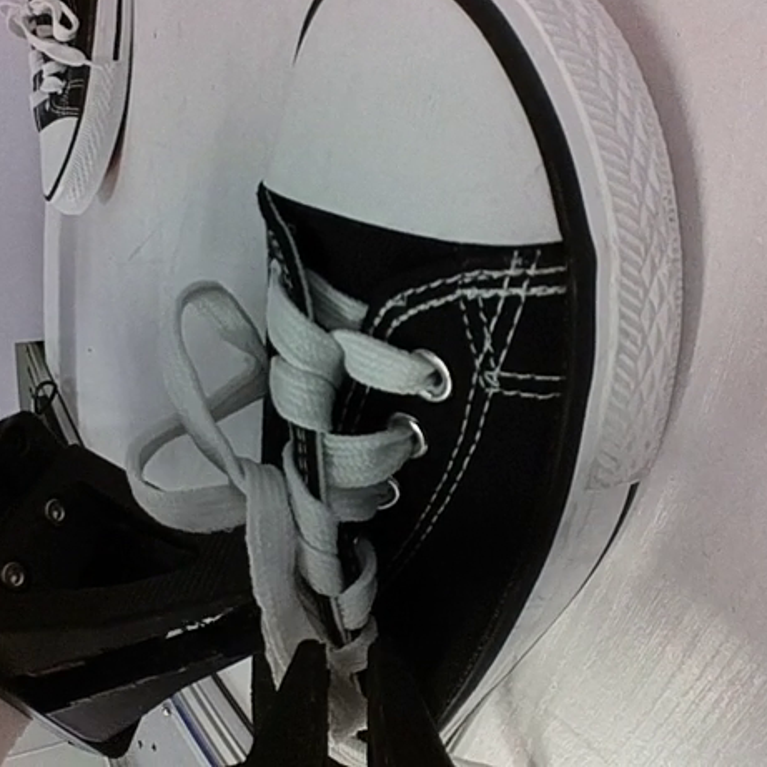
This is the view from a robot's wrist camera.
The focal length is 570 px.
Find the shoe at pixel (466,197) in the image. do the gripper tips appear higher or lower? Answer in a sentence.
The gripper tips are lower in the image.
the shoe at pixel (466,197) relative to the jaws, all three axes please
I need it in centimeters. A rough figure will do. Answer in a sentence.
Getting the fingertips onto the shoe at pixel (466,197) requires moving 1 centimeter right, 7 centimeters up and 2 centimeters forward.
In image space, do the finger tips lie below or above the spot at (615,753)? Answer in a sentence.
The finger tips appear above the spot at (615,753) in the picture.
